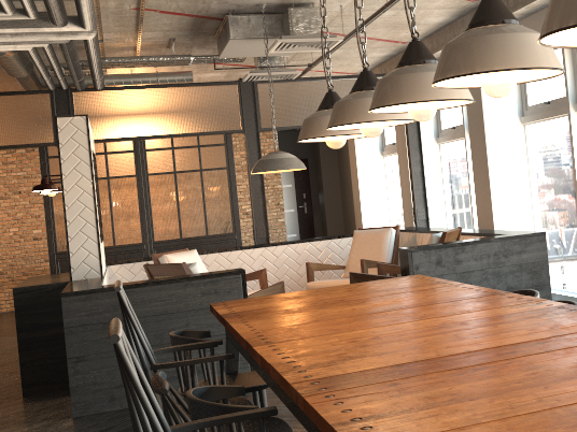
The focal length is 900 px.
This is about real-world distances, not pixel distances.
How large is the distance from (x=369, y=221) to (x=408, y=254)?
7.97 m

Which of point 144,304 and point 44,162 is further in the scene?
point 44,162

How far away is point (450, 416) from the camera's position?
191cm

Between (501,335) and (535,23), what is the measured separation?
631 centimetres

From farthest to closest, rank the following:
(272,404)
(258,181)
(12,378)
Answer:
(258,181) → (12,378) → (272,404)

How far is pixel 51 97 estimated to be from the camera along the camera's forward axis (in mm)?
10429

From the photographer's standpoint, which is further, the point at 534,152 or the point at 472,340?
the point at 534,152

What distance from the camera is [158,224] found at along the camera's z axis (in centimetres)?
1168

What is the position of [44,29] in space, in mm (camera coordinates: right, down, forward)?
(-1733, -1379, 7080)

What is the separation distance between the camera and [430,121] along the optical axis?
1198 centimetres

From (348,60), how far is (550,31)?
35.4 feet

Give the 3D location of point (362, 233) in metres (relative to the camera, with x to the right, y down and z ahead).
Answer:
(0.79, 0.19, 9.58)

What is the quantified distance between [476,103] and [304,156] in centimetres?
921

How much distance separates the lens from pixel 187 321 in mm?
6502

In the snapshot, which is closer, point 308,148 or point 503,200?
point 503,200

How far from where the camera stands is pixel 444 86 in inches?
96.7

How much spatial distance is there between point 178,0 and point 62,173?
1802 millimetres

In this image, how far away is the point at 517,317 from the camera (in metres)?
3.11

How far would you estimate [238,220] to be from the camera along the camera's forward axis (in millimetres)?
11813

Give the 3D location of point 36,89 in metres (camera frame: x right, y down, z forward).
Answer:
(-2.74, -1.44, 10.90)

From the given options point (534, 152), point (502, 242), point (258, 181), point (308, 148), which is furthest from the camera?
point (308, 148)

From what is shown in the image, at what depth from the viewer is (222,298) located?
21.5ft

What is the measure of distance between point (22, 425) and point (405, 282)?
298 centimetres
